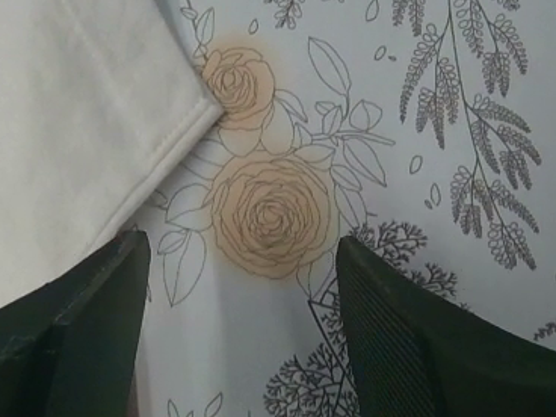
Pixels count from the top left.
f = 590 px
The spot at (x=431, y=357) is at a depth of 78 mm.
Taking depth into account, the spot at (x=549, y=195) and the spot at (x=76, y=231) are 137 mm apart.
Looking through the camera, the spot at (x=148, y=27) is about 184 mm away.
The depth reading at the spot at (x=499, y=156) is 170 mm.
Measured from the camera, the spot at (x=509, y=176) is 169 mm away.
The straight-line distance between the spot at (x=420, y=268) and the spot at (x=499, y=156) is 39 mm.
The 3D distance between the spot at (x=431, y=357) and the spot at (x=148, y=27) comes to 145 mm.
